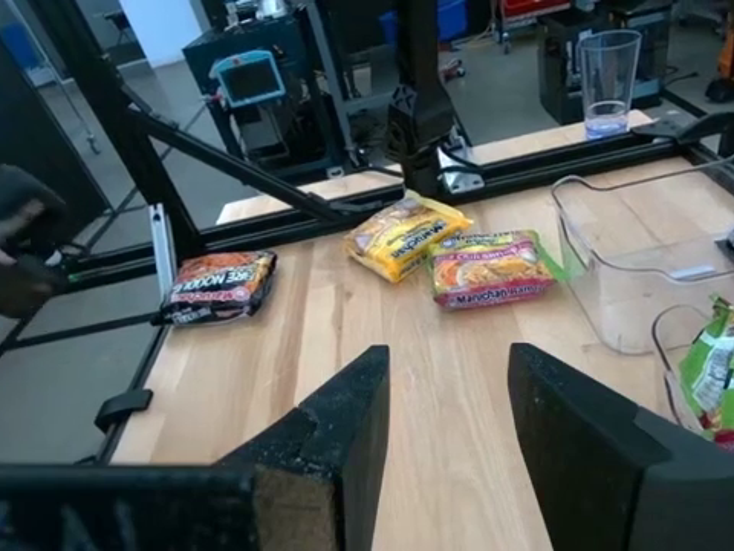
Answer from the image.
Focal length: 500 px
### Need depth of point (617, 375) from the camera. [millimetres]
411

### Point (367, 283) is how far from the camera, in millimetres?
611

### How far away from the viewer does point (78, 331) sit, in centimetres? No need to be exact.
221

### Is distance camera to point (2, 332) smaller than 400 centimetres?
Yes

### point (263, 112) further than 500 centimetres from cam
No

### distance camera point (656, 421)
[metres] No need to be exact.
0.07

